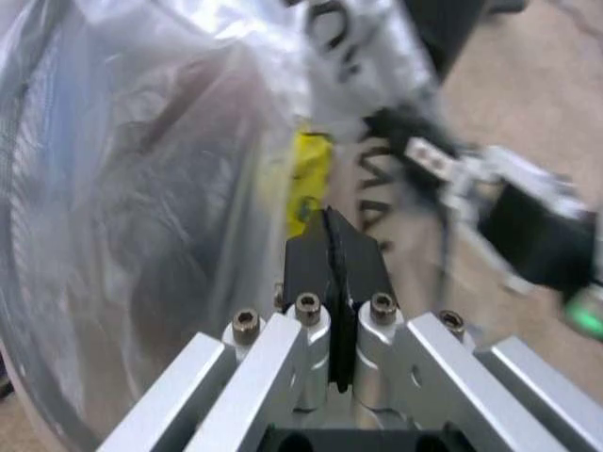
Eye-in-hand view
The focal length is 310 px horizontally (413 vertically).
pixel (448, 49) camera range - 64 centimetres
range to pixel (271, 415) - 7 centimetres
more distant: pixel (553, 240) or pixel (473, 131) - pixel (473, 131)
